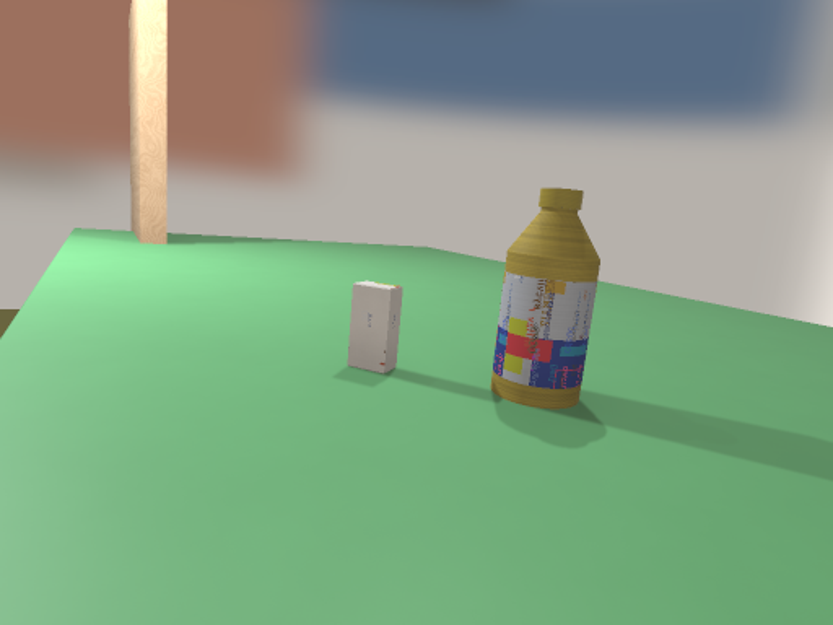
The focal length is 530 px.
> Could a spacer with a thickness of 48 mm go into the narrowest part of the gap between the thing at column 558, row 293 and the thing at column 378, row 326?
yes
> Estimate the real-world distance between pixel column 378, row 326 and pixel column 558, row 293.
approximately 140 mm
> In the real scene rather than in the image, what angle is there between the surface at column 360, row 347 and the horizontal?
approximately 90°
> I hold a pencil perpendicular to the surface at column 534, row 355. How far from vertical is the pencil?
approximately 90°
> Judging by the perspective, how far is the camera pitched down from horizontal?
approximately 11°
